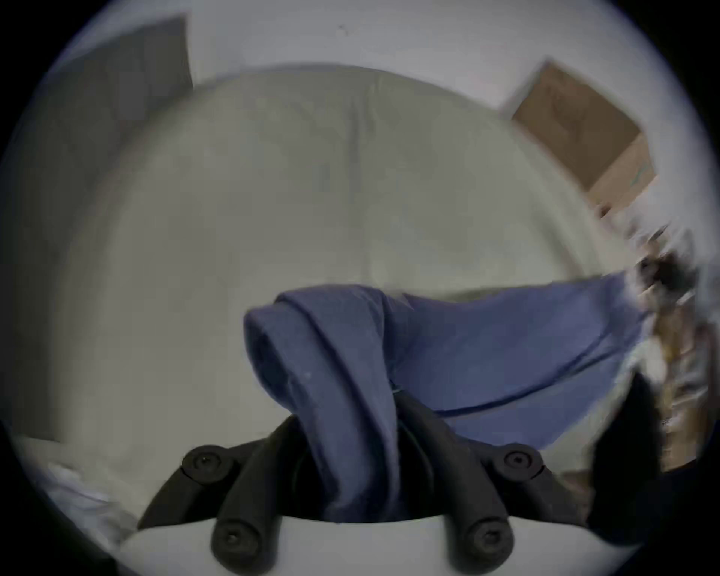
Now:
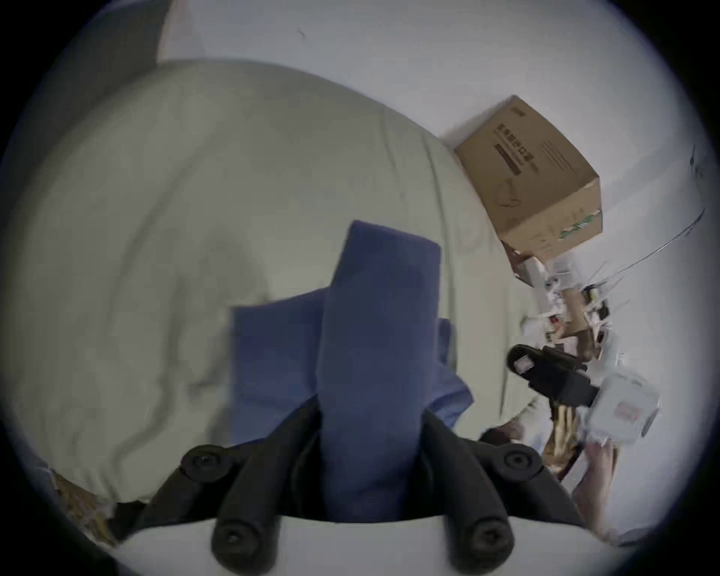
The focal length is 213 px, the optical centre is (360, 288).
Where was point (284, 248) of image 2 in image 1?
[503, 223]
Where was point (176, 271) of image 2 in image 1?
[439, 253]
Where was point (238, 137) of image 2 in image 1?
[388, 128]
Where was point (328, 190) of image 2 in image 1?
[491, 171]
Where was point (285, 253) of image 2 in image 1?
[505, 227]
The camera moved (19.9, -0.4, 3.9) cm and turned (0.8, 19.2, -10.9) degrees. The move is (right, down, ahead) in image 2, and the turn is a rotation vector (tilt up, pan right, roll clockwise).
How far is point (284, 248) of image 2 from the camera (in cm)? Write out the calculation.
In image 1: (503, 223)
Lens distortion: too large to triangulate
Depth ≈ 23.7 cm
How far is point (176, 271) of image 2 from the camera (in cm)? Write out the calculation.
In image 1: (439, 253)
Lens distortion: too large to triangulate
Depth ≈ 16.3 cm
